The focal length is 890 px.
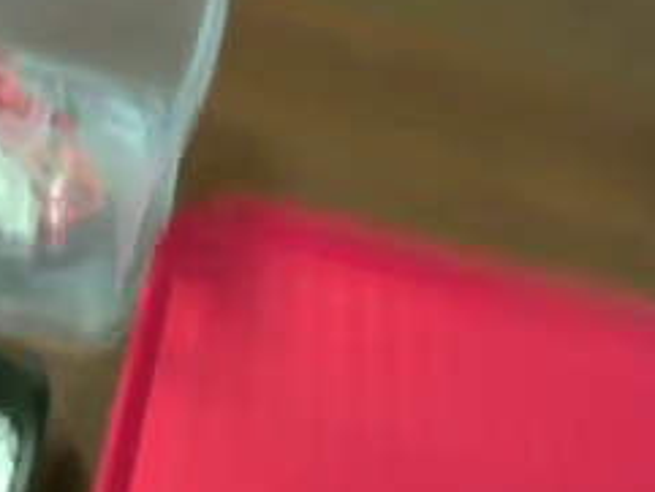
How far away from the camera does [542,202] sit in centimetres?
55.9

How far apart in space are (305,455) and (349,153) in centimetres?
21.6

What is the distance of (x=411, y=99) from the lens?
1.947 feet

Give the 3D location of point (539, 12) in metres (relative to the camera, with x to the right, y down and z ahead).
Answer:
(0.158, -0.174, 0.680)

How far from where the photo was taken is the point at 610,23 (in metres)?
0.685

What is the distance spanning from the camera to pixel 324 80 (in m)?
0.577

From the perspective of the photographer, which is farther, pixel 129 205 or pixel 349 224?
pixel 349 224

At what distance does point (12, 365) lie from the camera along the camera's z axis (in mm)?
321

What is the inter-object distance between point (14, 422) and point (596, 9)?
0.530 meters

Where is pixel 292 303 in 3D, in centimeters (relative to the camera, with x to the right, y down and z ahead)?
(-1.8, 2.8, 42.9)

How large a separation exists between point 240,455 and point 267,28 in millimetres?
333

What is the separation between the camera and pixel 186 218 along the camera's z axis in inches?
17.05

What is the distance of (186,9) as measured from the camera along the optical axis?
457 millimetres

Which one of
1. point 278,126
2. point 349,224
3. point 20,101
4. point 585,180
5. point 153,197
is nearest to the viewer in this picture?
point 153,197

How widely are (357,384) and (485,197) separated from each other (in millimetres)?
185

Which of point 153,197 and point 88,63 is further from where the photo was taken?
point 88,63

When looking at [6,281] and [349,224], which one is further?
[349,224]

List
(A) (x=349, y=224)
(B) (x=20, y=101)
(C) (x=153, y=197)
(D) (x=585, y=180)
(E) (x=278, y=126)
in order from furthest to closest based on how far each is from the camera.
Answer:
(D) (x=585, y=180), (E) (x=278, y=126), (A) (x=349, y=224), (B) (x=20, y=101), (C) (x=153, y=197)

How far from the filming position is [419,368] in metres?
0.427

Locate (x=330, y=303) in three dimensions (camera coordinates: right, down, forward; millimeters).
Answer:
(1, 29, 437)

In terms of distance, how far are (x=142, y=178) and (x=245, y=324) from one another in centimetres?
9.1

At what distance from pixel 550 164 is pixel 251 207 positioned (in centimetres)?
23.6

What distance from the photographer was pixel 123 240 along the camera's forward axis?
0.384 metres
